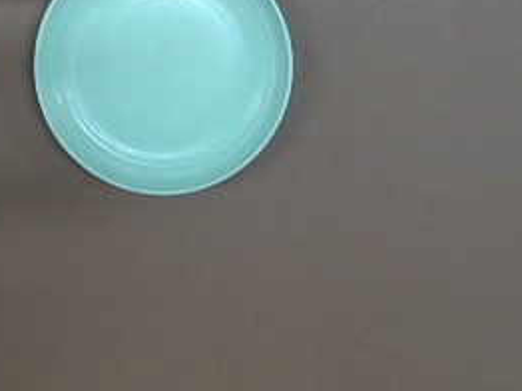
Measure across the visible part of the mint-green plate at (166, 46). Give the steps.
Real size ≈ 19.8 cm
Opposite edges: (34, 66), (291, 66)
Apparent size = 291 - 34 = 257 px
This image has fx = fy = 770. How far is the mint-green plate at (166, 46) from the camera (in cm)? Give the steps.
Distance from the camera = focal length * real size / apparent size = 770 * 19.8 / 257 = 59.3 cm
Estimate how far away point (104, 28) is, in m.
0.59
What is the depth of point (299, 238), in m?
0.65
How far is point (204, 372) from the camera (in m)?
0.68
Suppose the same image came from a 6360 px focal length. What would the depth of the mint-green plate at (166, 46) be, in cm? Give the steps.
Distance from the camera = focal length * real size / apparent size = 6360 * 19.8 / 257 = 490.0 cm
